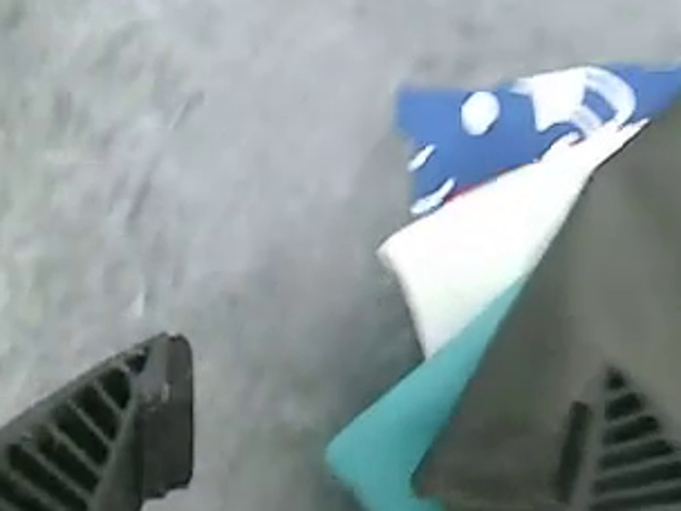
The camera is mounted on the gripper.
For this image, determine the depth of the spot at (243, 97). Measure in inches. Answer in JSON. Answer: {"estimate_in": 12.2}
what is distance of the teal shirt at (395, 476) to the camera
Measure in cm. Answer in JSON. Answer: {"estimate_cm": 26.4}
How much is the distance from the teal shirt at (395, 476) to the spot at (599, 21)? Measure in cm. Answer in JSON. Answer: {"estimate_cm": 19.6}
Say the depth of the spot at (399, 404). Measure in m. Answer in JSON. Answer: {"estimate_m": 0.265}
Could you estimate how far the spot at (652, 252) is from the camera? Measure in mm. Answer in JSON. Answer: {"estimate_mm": 250}
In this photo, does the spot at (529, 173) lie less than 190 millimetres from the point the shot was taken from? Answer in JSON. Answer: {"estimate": false}
